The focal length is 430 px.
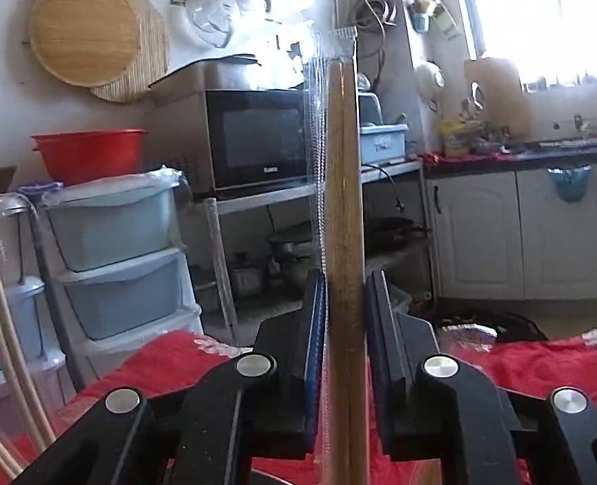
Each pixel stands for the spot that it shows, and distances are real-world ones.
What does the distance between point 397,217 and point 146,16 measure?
141.4cm

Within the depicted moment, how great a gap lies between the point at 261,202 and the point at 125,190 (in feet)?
1.24

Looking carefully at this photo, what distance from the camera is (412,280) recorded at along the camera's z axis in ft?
6.31

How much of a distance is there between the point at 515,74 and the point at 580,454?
92.93 inches

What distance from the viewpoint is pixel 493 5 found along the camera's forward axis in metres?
1.99

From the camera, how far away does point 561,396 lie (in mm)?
64

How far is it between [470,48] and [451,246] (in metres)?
1.16

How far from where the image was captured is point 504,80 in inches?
76.79

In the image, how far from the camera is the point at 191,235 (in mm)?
1167

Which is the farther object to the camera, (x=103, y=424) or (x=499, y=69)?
(x=499, y=69)

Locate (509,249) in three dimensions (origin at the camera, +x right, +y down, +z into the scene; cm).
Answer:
(91.3, 5.3, 168.9)

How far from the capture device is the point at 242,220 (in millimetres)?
1570

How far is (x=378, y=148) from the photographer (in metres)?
1.68

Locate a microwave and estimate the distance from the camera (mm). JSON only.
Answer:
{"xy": [253, 146], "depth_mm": 1111}

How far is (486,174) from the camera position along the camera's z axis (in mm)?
1669

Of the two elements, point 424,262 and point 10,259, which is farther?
point 424,262

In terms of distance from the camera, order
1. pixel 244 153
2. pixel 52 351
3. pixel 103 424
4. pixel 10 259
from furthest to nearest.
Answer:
pixel 244 153 → pixel 52 351 → pixel 10 259 → pixel 103 424

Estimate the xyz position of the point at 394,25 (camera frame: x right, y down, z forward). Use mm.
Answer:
(495, -1140, 1987)
